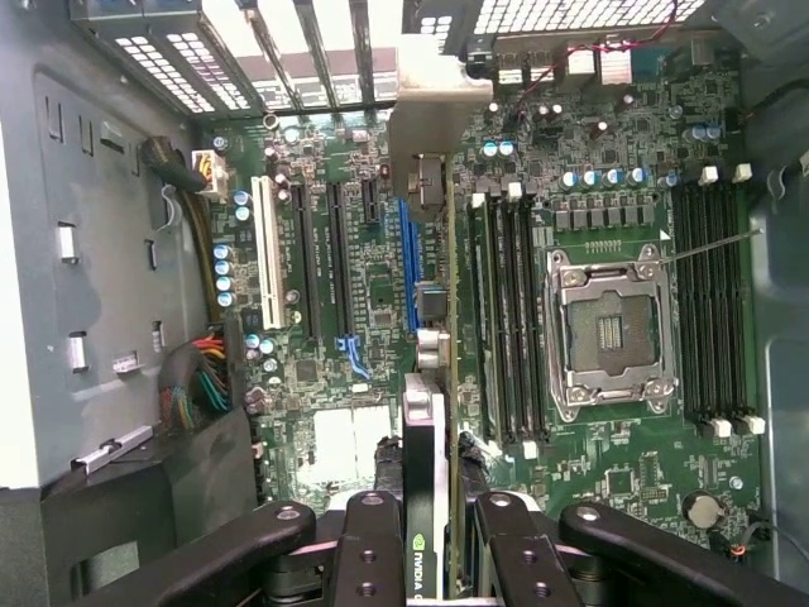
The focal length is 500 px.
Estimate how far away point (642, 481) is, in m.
0.303
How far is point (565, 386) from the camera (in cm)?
29.6
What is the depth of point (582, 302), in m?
0.295
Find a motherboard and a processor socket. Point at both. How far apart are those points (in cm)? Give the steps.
Motherboard: at (608, 366), depth ≈ 29.7 cm
Processor socket: at (608, 335), depth ≈ 29.6 cm
Gap across the image ≈ 1.8 cm
Depth gap = 29.7 − 29.6 = 0.1 cm
Total distance = √(gap across the image² + depth gap²) = √(1.8² + 0.1²) = 1.8 cm
